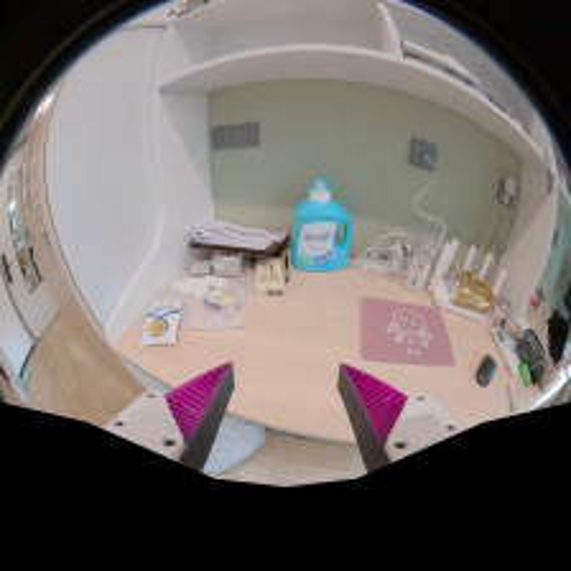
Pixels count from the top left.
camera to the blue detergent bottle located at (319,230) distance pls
60.6 centimetres.
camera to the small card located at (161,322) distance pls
48.7 centimetres.
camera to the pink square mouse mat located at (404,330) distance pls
50.2 centimetres.
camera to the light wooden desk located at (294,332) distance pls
50.4 centimetres.
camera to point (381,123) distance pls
47.3 centimetres.
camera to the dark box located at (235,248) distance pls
63.2 centimetres.
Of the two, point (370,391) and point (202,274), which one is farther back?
Point (202,274).
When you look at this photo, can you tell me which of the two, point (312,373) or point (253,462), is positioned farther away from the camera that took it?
Point (253,462).
